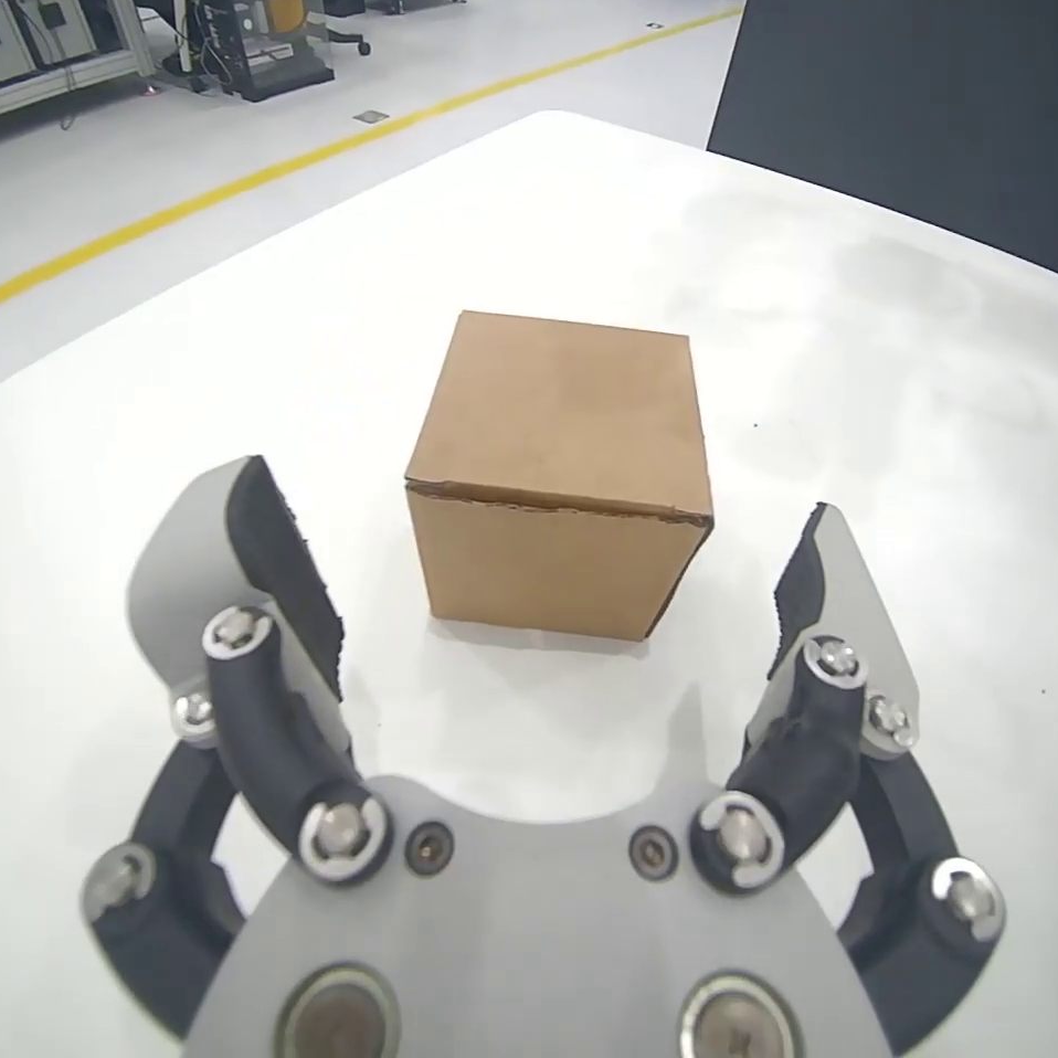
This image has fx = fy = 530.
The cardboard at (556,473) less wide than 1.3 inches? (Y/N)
N

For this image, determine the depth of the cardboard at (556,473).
5.7 inches

